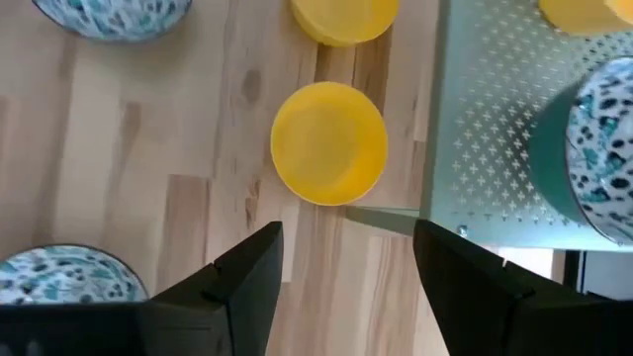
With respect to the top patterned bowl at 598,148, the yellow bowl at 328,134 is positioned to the left in the frame.
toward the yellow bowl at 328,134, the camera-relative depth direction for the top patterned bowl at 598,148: farther
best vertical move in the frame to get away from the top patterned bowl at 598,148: down
